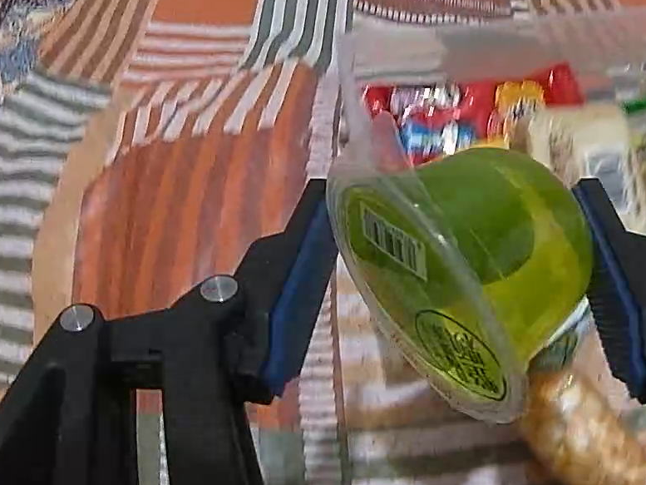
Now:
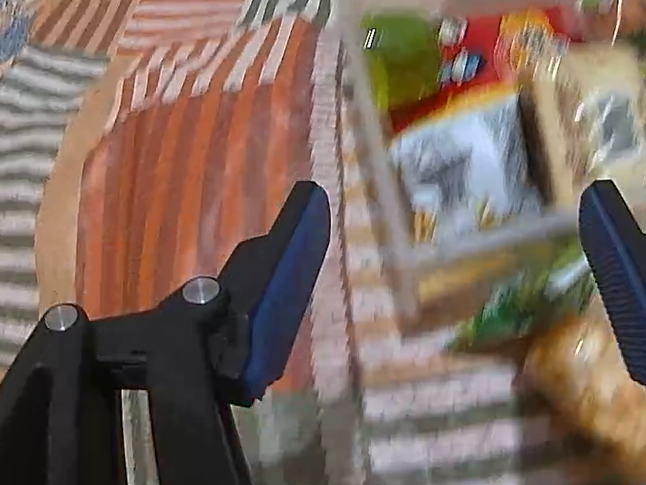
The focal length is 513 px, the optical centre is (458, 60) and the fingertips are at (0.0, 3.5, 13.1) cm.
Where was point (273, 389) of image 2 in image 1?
[261, 424]
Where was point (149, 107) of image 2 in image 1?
[150, 143]
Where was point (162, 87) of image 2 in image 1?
[164, 124]
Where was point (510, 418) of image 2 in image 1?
[490, 464]
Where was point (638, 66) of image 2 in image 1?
[630, 124]
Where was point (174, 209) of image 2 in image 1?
[170, 245]
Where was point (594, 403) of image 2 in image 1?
[568, 453]
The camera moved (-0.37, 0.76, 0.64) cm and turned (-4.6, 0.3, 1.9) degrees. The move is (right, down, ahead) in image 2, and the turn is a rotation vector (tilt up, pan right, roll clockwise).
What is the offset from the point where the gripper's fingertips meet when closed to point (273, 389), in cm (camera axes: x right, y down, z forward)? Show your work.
Same point in image 1: (261, 424)
Lens distortion: too large to triangulate
Estimated depth: about 18.0 cm
Right of the camera: about -8.1 cm
Down from the camera: about 14.4 cm
From the fingertips = (right, down, depth) - fingertips = (-8.1, 14.4, 18.0) - (0.0, 3.5, 13.1) = (-8.1, 10.9, 4.9) cm
Would closing now pinch that exact spot? no
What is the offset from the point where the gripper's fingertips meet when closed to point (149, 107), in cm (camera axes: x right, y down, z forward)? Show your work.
Same point in image 1: (150, 143)
Lens distortion: too large to triangulate
Estimated depth: about 29.0 cm
Right of the camera: about -20.2 cm
Down from the camera: about 3.1 cm
From the fingertips = (right, down, depth) - fingertips = (-20.2, 3.1, 29.0) - (0.0, 3.5, 13.1) = (-20.2, -0.4, 15.9) cm
Would closing now pinch that exact spot? no
